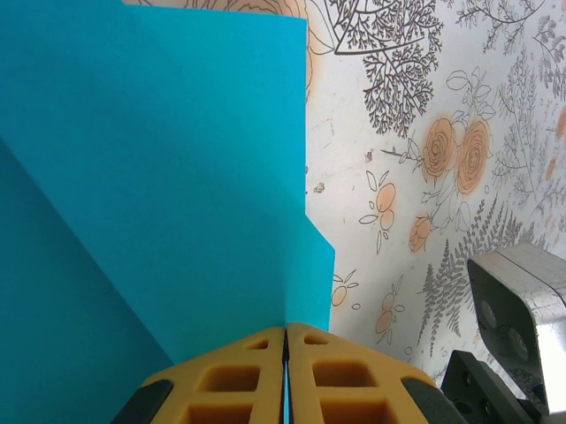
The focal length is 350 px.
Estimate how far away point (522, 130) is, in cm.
22.6
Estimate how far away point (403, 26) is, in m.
0.119
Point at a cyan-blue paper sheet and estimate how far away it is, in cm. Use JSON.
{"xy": [154, 121], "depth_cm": 6.7}
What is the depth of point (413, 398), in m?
0.057
